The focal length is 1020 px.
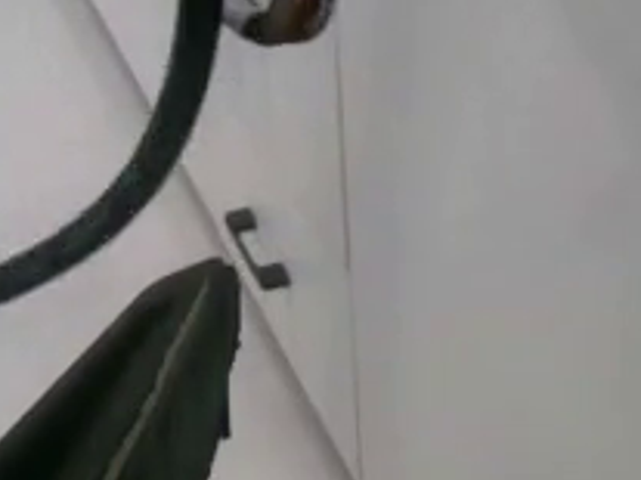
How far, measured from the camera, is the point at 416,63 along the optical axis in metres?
0.482

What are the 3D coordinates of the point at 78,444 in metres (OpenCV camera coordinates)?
(-0.022, 0.019, 0.099)

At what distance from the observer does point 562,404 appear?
415 millimetres

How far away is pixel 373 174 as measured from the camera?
0.597m

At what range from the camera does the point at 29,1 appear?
1684mm

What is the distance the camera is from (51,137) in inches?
54.21

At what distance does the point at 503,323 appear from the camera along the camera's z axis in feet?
1.491

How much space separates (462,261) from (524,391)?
0.072m

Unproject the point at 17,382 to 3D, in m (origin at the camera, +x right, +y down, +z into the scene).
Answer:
(-0.279, 0.137, 1.030)

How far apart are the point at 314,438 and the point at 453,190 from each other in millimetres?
540

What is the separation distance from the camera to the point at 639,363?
0.340m

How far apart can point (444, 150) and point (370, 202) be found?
138mm

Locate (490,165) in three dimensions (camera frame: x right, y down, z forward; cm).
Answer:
(7.2, -3.2, 42.8)

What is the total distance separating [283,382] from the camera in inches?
40.40

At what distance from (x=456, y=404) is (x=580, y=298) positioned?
0.189 m

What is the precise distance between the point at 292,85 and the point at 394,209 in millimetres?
186

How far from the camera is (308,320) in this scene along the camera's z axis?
89.5cm

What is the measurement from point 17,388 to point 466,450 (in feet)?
1.935
